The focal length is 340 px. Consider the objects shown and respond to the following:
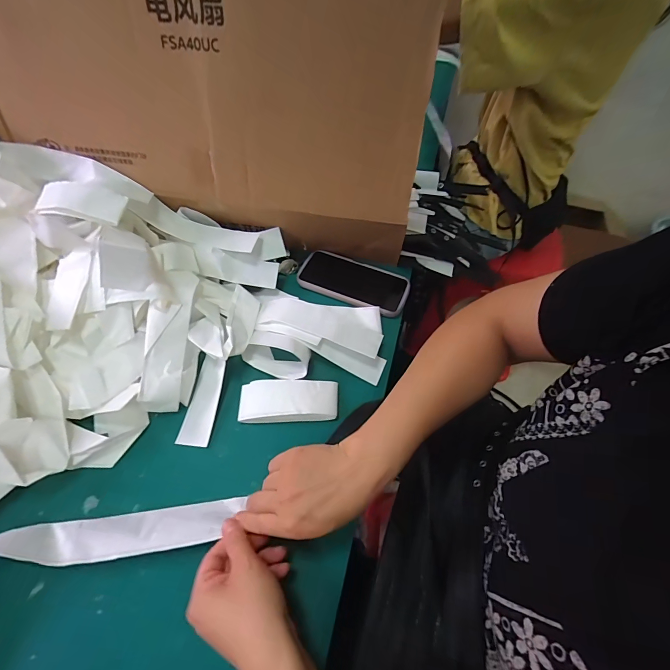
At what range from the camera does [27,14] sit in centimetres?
40.9

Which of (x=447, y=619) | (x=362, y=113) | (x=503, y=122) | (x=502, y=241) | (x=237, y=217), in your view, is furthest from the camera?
(x=502, y=241)

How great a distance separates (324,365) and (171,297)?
8.44 inches

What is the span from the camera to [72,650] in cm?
29.5

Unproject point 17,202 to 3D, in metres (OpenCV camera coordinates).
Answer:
(-0.443, -0.184, 0.473)

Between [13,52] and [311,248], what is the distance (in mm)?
454

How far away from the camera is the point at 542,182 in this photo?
0.757 meters

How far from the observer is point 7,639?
292 mm

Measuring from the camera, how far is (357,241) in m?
0.532

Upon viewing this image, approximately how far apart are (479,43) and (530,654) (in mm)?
705

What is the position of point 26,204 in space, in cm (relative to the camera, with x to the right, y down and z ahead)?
(-43.9, -18.6, 48.2)

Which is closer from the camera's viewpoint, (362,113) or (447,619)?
(447,619)

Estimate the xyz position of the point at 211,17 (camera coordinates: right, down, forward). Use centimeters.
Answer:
(-14.0, -36.0, 38.5)

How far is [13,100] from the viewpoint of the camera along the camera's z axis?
468 millimetres

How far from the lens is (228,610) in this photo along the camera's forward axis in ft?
0.858

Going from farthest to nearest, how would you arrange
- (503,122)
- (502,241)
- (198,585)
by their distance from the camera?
1. (502,241)
2. (503,122)
3. (198,585)

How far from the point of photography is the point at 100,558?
31.4cm

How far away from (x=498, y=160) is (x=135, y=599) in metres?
0.928

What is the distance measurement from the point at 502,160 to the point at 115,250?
29.74 inches

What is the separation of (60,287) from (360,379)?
0.395 m

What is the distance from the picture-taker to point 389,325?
0.500m

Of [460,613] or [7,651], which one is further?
[460,613]

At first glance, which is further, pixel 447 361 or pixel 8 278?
pixel 8 278
